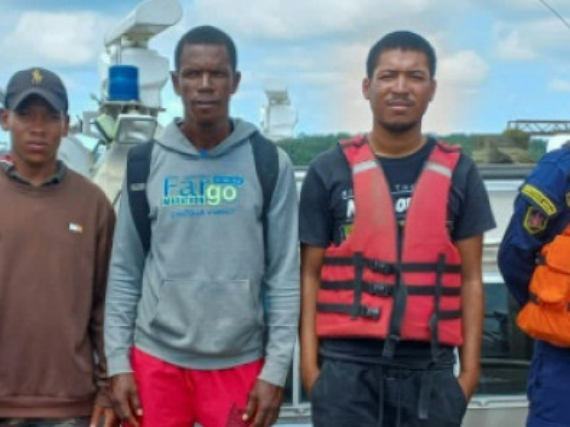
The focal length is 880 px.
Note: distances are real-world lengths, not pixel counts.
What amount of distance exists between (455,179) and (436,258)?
0.27 meters

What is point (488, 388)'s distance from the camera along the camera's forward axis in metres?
4.30

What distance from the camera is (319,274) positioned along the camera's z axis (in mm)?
3022

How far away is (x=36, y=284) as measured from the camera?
2.85 m

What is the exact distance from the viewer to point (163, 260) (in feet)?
9.38

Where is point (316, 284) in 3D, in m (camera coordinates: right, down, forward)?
(0.10, 0.24, 3.02)

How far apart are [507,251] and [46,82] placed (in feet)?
5.78

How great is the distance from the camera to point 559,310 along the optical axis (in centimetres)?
316

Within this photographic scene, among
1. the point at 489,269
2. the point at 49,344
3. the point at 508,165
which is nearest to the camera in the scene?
the point at 49,344

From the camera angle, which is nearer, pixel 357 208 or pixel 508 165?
pixel 357 208

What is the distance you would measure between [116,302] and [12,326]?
1.13ft

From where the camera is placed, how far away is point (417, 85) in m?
2.90

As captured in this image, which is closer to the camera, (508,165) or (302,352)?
(302,352)

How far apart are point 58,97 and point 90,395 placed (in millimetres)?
1003

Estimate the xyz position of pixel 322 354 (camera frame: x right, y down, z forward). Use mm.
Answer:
(120, 462, 2965)

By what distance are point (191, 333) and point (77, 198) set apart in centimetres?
60

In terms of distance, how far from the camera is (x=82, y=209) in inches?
116

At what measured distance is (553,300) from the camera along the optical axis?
314 centimetres

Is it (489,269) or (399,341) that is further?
(489,269)

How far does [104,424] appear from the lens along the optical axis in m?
2.94

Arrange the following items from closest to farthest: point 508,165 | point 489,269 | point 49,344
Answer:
point 49,344 < point 489,269 < point 508,165

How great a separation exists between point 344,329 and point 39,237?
1035 mm

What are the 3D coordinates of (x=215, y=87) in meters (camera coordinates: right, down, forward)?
(-0.23, -0.41, 2.84)
